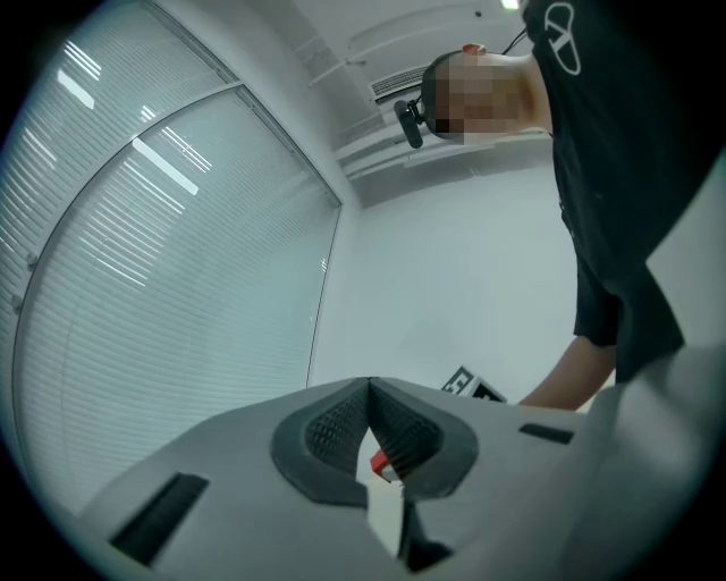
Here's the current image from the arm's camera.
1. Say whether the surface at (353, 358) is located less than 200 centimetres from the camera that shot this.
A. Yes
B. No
A. Yes
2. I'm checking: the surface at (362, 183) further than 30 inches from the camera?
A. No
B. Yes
B. Yes
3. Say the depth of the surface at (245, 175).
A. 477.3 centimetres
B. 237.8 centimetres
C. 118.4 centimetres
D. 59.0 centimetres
D. 59.0 centimetres
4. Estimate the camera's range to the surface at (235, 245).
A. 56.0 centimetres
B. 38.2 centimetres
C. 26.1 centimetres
A. 56.0 centimetres
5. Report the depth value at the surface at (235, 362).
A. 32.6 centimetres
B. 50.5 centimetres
B. 50.5 centimetres
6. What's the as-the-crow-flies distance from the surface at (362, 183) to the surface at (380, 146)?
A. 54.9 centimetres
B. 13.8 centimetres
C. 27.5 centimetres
A. 54.9 centimetres
